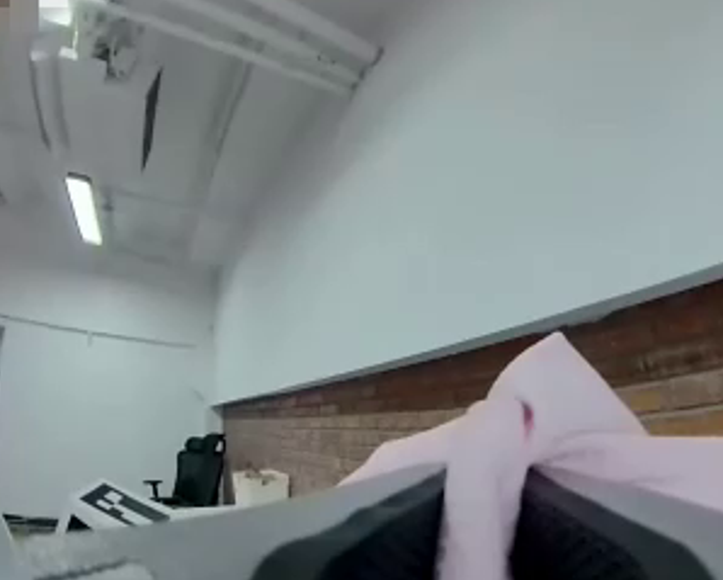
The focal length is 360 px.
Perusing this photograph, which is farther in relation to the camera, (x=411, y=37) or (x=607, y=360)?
(x=411, y=37)

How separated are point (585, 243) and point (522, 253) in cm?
13.9

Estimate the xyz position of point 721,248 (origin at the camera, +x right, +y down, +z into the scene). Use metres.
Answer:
(0.460, -0.056, 0.324)

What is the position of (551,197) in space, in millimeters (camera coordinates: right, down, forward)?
(344, -175, 602)

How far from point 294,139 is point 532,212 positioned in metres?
2.247

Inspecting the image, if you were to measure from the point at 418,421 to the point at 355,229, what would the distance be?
700 millimetres

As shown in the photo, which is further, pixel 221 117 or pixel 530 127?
pixel 221 117

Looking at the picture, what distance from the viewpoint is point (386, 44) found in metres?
1.500

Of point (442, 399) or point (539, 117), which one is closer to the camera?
point (539, 117)

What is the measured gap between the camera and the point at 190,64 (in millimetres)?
2177

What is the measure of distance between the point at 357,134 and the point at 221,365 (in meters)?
2.867

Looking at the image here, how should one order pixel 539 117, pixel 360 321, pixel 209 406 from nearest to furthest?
pixel 539 117, pixel 360 321, pixel 209 406

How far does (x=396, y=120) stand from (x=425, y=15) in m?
0.477

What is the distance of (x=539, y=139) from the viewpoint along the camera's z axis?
0.647 meters

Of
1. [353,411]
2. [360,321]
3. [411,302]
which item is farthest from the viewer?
[353,411]

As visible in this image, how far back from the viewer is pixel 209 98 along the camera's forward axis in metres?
2.427

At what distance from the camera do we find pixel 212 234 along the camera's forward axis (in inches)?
154.70

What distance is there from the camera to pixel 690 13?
36.4 cm

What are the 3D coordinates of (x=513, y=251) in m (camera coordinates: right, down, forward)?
(0.291, -0.077, 0.670)

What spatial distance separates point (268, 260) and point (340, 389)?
47.64 inches

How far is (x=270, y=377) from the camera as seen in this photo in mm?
2049

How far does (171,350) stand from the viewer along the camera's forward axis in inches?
166.56

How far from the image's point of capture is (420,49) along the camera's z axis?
119.1 centimetres
